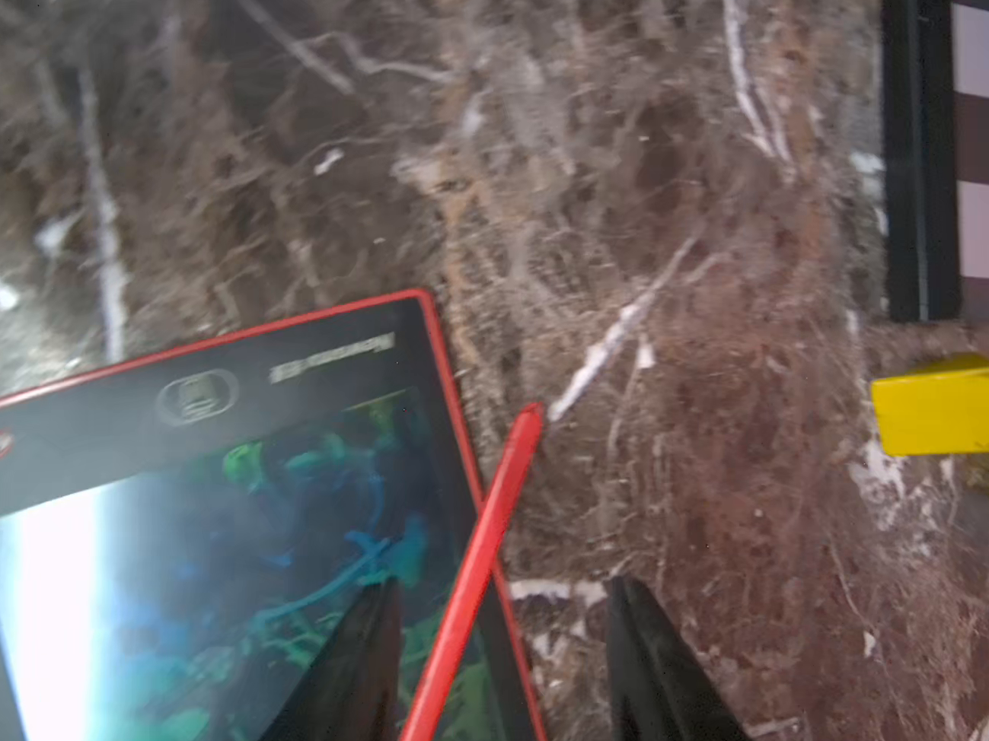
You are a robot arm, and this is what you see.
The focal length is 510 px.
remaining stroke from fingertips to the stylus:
5 centimeters
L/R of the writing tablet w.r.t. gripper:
left
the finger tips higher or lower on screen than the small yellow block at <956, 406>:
lower
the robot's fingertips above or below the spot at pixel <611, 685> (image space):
above
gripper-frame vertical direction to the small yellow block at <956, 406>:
down
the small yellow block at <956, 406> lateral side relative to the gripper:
right
